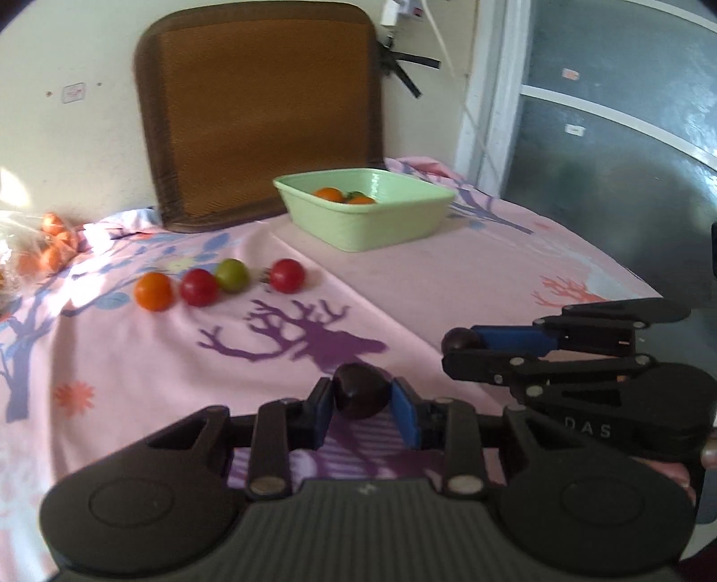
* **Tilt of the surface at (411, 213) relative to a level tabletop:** 74°
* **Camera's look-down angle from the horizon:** 33°
